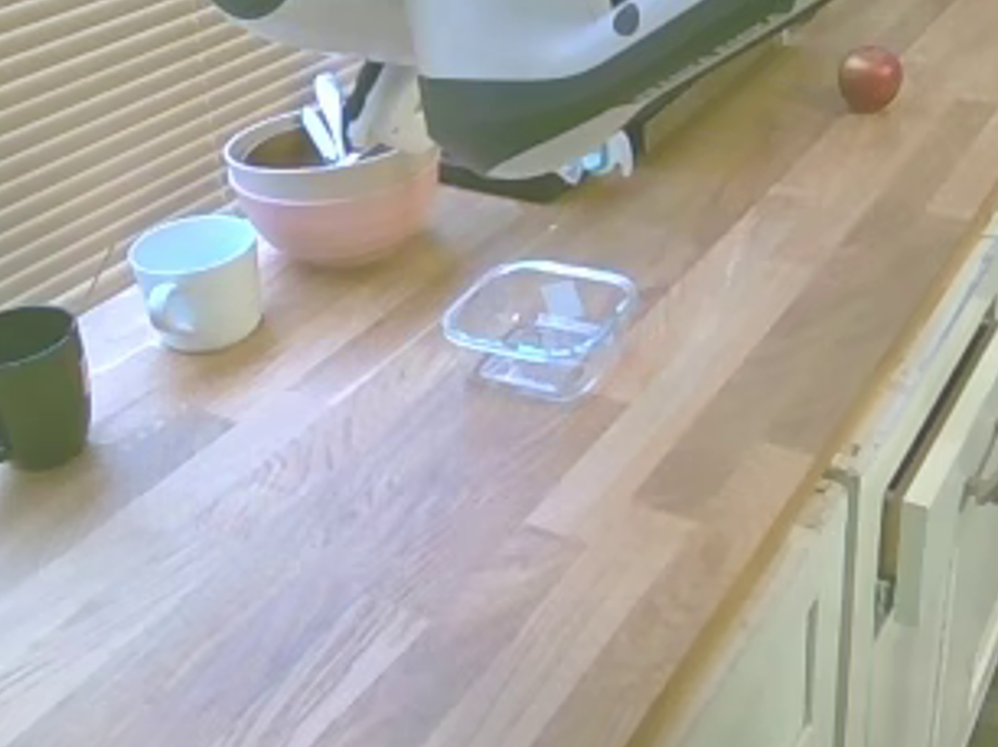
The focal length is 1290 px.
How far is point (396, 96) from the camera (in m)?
0.759
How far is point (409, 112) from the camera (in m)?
0.782
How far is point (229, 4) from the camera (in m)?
0.597
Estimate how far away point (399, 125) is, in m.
0.780
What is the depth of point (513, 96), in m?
0.574
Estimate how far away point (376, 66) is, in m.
0.744
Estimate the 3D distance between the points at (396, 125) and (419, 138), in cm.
4.0
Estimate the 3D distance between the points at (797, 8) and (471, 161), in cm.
17.4
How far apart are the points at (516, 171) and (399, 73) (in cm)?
17.9
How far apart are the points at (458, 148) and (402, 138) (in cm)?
20.0
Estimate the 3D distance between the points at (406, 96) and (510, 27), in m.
0.202
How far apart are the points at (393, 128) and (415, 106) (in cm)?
2.5
